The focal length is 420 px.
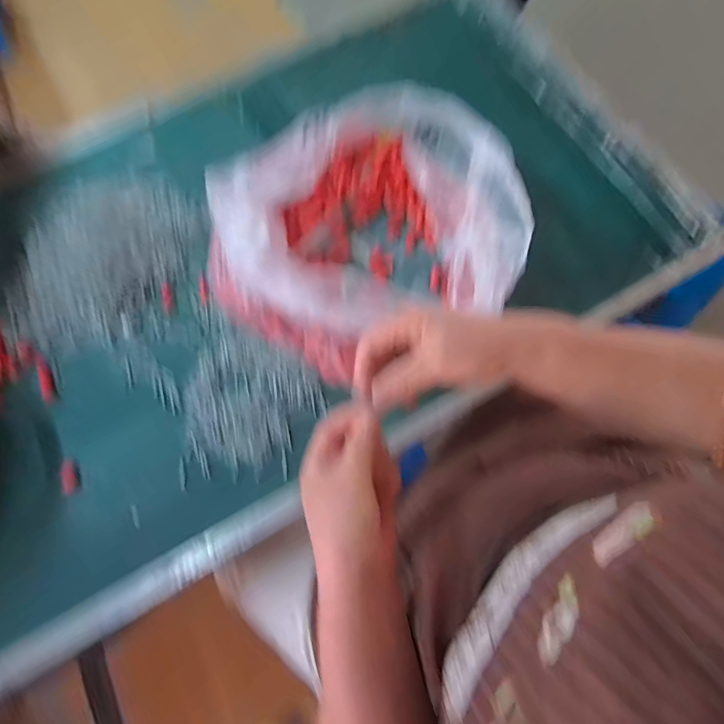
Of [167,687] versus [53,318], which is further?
[167,687]

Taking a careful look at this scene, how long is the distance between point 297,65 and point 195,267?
1.155 ft

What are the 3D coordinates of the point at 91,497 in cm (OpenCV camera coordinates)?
(-29.4, 14.7, 47.4)

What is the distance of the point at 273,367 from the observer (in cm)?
50.0

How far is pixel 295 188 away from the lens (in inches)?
21.08

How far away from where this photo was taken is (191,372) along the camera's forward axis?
0.506m

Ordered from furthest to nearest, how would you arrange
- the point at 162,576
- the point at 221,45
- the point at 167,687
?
the point at 221,45
the point at 167,687
the point at 162,576

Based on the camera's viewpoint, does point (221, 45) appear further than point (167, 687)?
Yes

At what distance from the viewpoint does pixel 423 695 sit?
0.302 meters

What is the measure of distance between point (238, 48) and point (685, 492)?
2.129 m

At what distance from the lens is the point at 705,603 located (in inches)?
6.82

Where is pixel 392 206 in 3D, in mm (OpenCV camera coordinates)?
(42, -207, 548)

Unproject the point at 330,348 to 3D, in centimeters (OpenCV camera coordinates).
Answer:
(-3.5, -1.6, 48.6)

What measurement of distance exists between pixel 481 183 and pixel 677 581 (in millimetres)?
411

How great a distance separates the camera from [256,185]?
20.62 inches

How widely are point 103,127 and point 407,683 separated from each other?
30.47 inches

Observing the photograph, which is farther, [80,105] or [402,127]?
[80,105]

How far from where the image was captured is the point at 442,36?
603mm

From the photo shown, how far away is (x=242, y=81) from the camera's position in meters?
0.628

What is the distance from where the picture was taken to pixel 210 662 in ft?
3.761

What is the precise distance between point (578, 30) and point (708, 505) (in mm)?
1462

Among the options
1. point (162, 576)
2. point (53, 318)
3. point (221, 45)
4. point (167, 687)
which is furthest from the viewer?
point (221, 45)

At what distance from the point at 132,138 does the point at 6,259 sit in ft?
0.753
